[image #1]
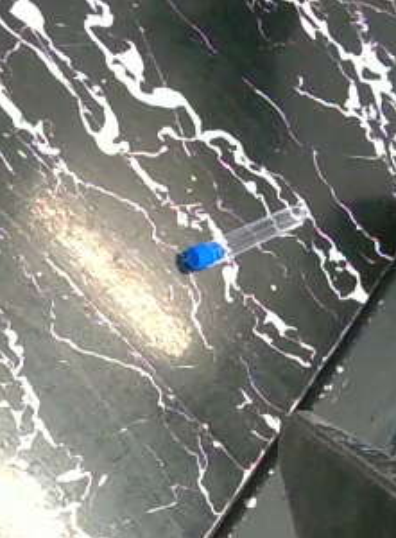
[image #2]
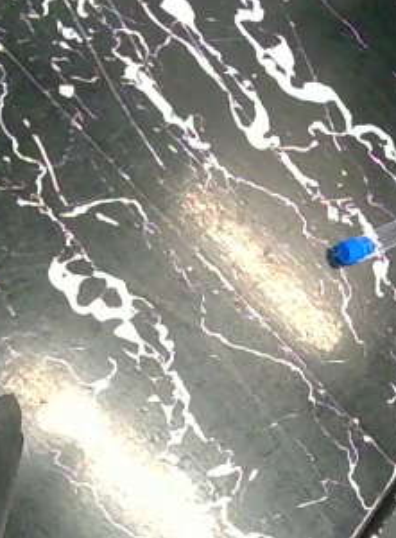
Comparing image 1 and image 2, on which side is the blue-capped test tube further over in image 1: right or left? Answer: left
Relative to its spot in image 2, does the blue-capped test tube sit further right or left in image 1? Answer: left
